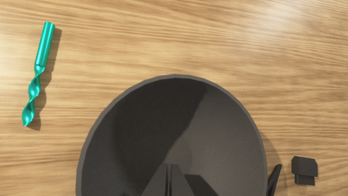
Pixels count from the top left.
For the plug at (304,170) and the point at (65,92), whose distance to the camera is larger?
the plug at (304,170)
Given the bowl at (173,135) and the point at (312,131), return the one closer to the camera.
the bowl at (173,135)
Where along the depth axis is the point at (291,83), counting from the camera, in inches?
9.8 in
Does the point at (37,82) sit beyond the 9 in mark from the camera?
nope
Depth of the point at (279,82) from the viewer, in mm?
244 mm
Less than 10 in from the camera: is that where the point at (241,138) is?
yep
